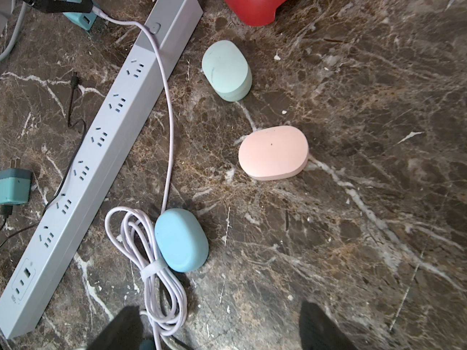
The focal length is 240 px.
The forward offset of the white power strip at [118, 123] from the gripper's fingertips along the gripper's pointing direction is 208 mm.
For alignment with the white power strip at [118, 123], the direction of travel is left.
